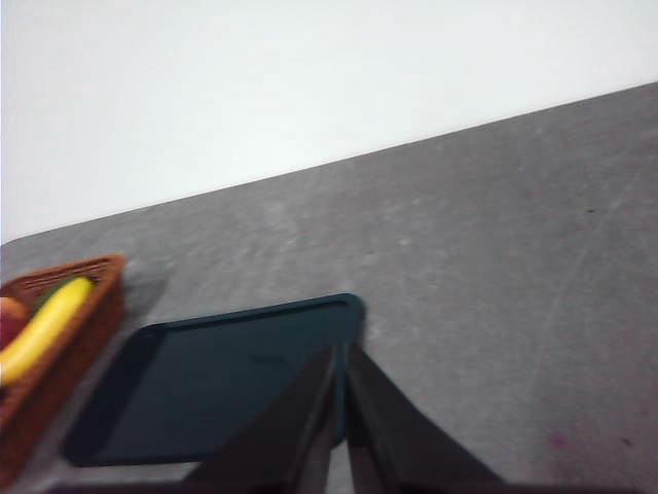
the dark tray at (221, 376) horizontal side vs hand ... Left
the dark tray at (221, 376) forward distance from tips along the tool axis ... 246 millimeters
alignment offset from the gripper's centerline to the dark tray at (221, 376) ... Left 105 millimeters / down 191 millimeters
